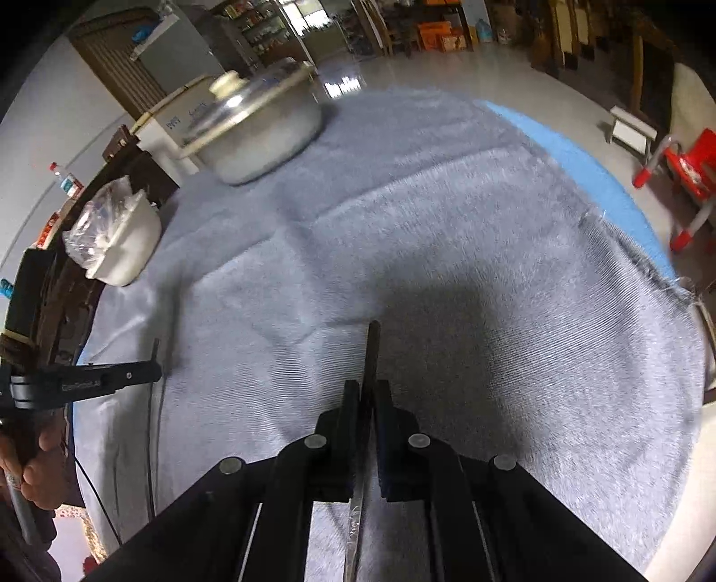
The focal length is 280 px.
Input: Checking: how far is the metal pot at 264,134 from my camera right now?
[A] 21.1 in [B] 10.1 in [C] 4.8 in [D] 2.3 in
Output: [B]
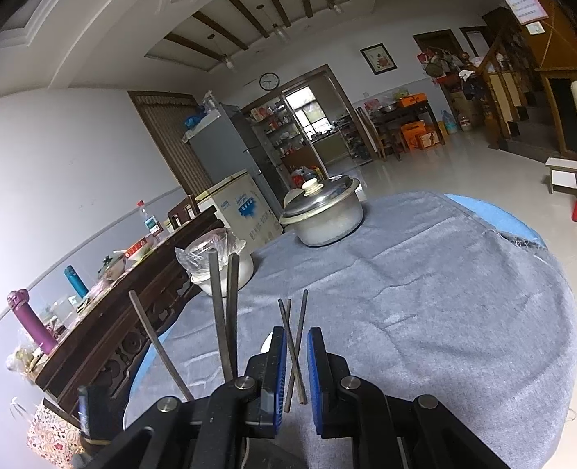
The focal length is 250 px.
Input: Checking: how far is the white box at 244,208 from my camera right now?
[A] 91.4 in [B] 145.3 in
Output: [A]
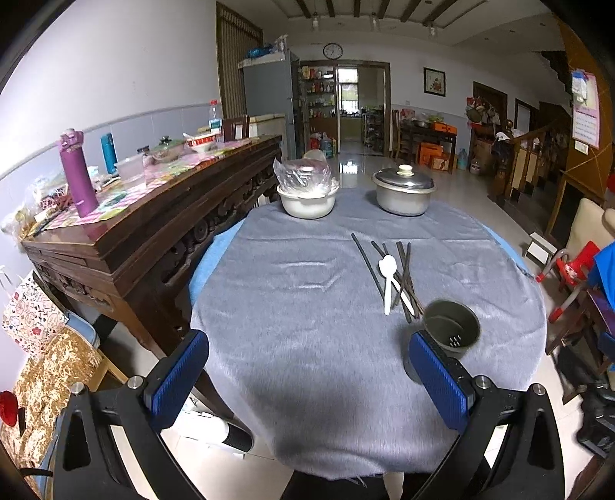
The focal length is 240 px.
Input: Checking: how far is pixel 151,305 from my camera right now?
[A] 21.1 in [B] 10.0 in [C] 14.5 in [D] 6.9 in
Output: [C]
